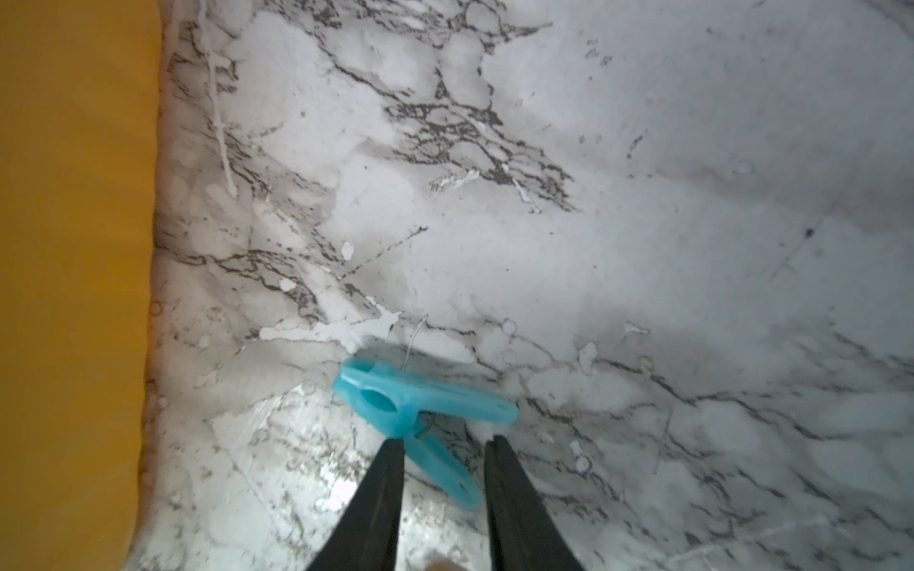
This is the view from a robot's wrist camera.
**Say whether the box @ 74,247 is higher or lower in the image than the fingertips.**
higher

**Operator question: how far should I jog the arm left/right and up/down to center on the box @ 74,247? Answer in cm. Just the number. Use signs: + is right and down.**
-9.3, -5.8

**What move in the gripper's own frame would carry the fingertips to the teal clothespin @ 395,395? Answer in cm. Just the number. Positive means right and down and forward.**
-1.6, -1.4, +0.9

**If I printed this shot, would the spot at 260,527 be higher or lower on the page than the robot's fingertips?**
lower

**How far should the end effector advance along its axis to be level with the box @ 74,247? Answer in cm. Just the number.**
1.1

